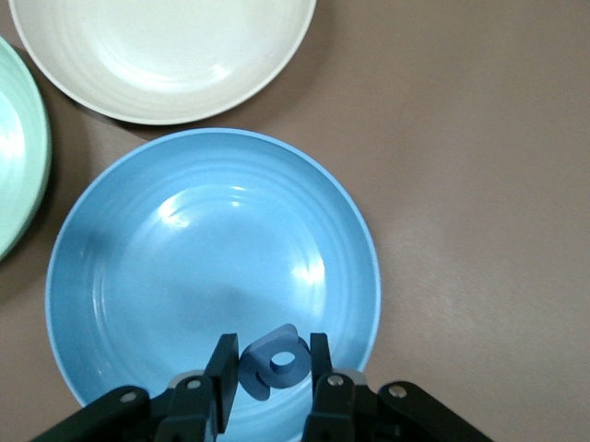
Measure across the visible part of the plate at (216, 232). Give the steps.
Physical size ≈ 19.2 cm
Opposite edges: (48, 278), (371, 238)
Size in pixels = √((371 - 48)² + (278 - 238)²) = 325 px
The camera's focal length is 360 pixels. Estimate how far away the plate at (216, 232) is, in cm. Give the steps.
Depth = focal length × physical size / size in pixels = 360 × 19.2 / 325 = 21.3 cm
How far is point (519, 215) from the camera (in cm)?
24.5
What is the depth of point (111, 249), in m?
0.227
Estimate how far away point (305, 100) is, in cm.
24.9
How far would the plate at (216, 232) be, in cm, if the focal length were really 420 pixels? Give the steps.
Depth = focal length × physical size / size in pixels = 420 × 19.2 / 325 = 24.8 cm
